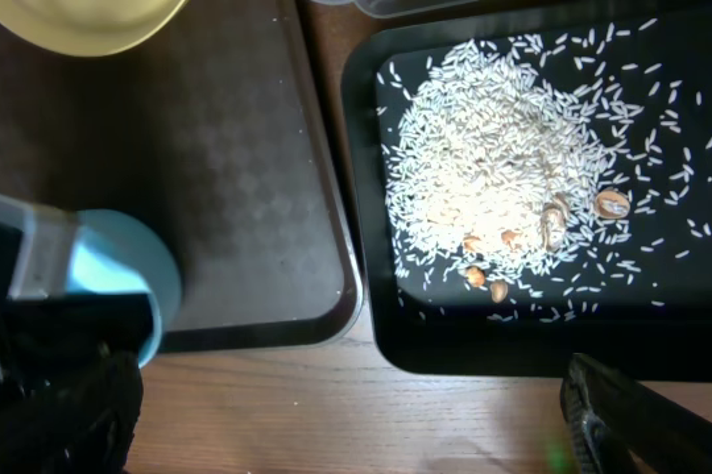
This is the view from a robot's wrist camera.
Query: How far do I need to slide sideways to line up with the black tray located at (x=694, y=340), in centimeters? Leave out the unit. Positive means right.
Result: +19.7
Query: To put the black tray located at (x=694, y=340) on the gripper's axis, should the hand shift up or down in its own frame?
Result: down
